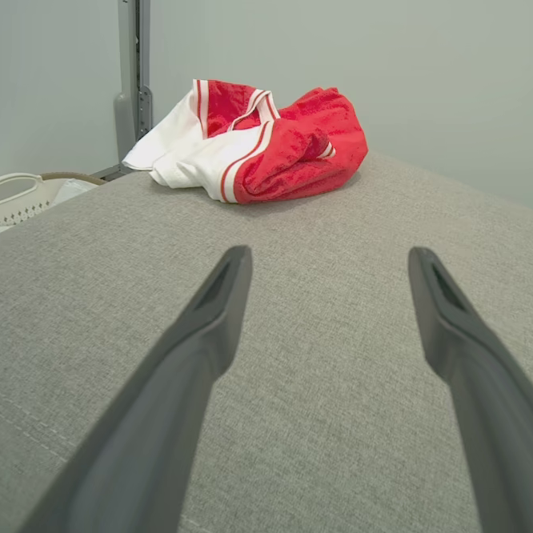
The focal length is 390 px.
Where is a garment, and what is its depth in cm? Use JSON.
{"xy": [238, 147], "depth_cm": 34.5}
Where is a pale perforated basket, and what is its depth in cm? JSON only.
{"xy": [2, 213], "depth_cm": 66.0}
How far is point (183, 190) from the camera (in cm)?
35.4
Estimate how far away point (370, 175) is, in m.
0.45
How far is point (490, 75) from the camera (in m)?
0.70
